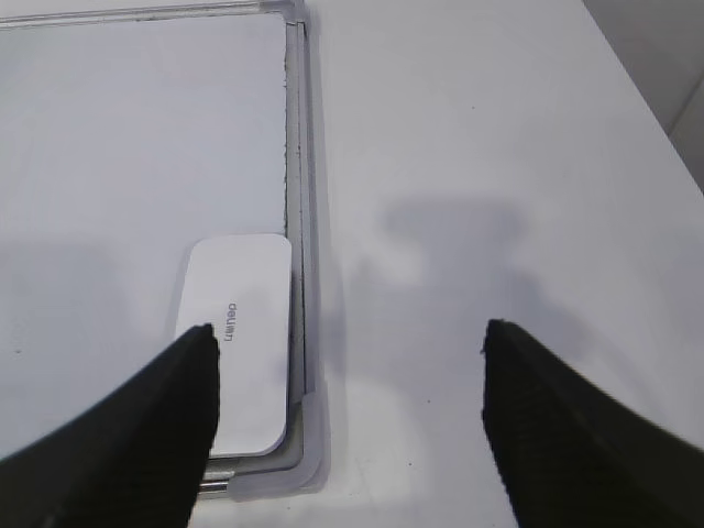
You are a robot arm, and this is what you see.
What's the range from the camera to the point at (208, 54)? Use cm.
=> 48.9
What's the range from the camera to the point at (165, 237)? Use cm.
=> 36.7
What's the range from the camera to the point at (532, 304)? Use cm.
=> 34.0
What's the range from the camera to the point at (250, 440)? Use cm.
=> 25.6
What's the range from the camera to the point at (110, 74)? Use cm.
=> 47.4
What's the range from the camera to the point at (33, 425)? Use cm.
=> 29.1
